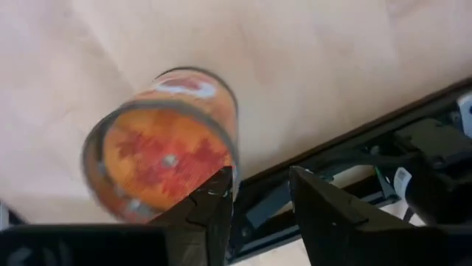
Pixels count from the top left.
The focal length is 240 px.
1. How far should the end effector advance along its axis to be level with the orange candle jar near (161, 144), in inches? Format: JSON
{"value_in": 1.0}
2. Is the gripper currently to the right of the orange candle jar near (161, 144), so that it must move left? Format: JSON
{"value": true}
